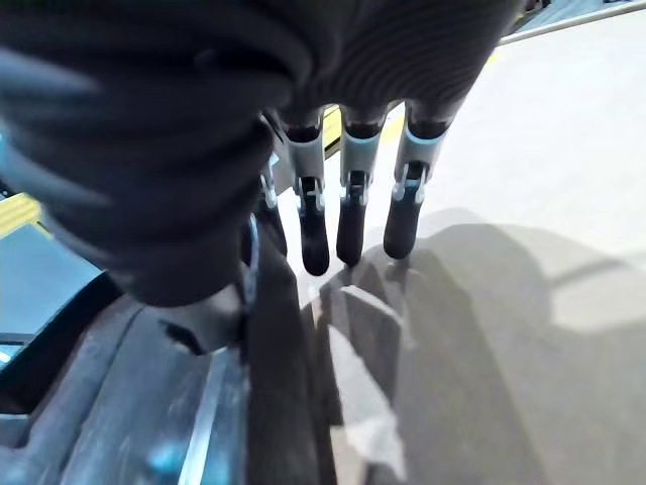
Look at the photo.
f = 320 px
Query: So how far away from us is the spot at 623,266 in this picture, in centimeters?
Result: 7.7 centimeters.
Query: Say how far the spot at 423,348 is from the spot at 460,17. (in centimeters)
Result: 7.8 centimeters.
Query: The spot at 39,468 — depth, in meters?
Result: 0.094 meters.
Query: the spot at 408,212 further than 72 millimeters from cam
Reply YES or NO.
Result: YES.
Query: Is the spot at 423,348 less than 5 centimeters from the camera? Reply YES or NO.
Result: NO.
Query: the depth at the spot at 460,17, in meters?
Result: 0.061 meters.
